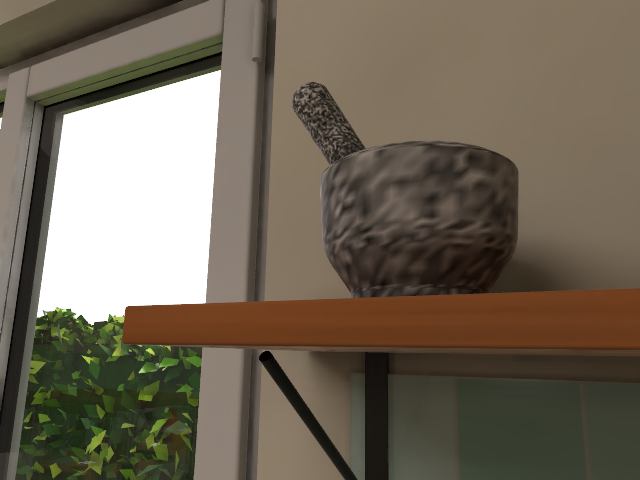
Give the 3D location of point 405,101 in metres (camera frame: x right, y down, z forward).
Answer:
(0.080, -0.130, 0.496)

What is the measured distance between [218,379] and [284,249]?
19.0cm

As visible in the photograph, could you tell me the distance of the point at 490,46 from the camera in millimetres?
468

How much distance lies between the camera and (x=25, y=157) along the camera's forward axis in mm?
906

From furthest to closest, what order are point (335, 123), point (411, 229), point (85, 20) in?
point (85, 20) > point (335, 123) > point (411, 229)

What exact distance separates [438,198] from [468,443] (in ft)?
0.73

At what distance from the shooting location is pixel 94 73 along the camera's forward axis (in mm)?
836

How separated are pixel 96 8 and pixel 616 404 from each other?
2.848ft

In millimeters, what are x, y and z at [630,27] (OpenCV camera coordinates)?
(244, -167, 416)

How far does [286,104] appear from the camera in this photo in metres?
0.56

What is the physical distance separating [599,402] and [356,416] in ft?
0.62

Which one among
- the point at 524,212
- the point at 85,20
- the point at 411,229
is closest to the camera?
the point at 411,229

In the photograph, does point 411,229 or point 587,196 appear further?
point 587,196

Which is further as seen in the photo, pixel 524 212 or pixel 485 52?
pixel 485 52

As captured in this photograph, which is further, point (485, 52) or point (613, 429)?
point (485, 52)

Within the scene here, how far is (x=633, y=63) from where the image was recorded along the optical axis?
16.14 inches

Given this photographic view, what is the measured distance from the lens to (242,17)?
707 millimetres

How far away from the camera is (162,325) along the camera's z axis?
290 mm

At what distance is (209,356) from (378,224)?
39.2 cm

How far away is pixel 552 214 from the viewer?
1.363 ft

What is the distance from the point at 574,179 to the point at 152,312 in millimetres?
327

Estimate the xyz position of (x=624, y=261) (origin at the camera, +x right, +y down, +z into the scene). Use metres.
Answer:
(0.222, 0.016, 0.386)

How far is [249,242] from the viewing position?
630 millimetres
